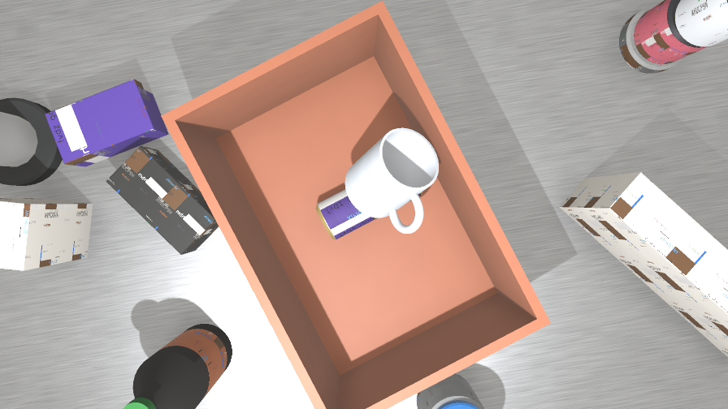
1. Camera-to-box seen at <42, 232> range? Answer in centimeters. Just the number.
83
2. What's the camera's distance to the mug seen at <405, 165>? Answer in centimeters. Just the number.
90
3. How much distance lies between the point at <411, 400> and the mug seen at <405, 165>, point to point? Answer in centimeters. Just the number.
32
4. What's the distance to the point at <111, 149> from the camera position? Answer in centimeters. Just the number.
93
